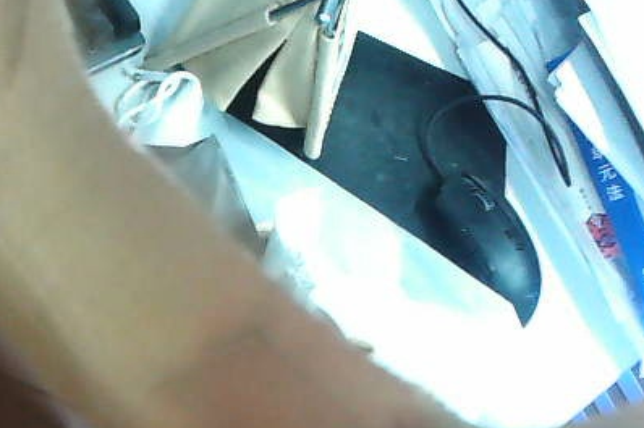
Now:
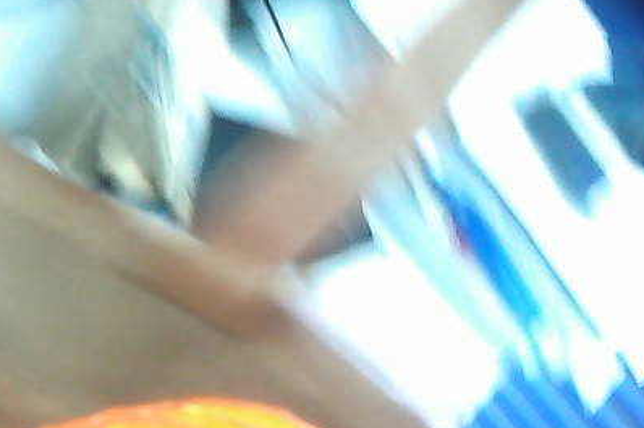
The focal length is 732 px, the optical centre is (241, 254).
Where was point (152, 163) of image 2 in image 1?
[296, 95]
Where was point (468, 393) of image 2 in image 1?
[578, 387]
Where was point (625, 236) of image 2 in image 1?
out of view
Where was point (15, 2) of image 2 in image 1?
out of view
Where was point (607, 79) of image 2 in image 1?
out of view
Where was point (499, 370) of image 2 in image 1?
[614, 368]
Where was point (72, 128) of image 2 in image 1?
[220, 45]
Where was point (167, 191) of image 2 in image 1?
[304, 126]
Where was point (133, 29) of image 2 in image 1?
out of view
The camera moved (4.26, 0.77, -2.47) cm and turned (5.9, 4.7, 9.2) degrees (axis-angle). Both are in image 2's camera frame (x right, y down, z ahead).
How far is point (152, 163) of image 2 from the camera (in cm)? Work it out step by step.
Same point in image 1: (296, 95)
Lens distortion: small
Corrected for the turn = (296, 95) rotated by (-5.9, -4.7, -9.2) degrees = (216, 171)
Parallax in x = 216 − 152 = 64 px
Pixels from centre = 216 − 241 = -25 px
Depth = (focal length × move right − pixels from centre × move ahead) ÷ parallax = (732 × 4.26 − (-25) × (-2.47)) ÷ 64 = (3118.32 − 61.75) ÷ 64 = 3056.57 ÷ 64 = 47.8 cm
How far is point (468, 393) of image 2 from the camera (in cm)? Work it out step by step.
Same point in image 1: (578, 387)
Lens distortion: small
Corrected for the turn = (578, 387) rotated by (-5.9, -4.7, -9.2) degrees = (536, 410)
Parallax in x = 536 − 468 = 68 px
Pixels from centre = 536 − 241 = 295 px
Depth = (focal length × move right − pixels from centre × move ahead) ÷ parallax = (732 × 4.26 − 295 × (-2.47)) ÷ 68 = (3118.32 − (-728.65)) ÷ 68 = 3846.97 ÷ 68 = 56.6 cm
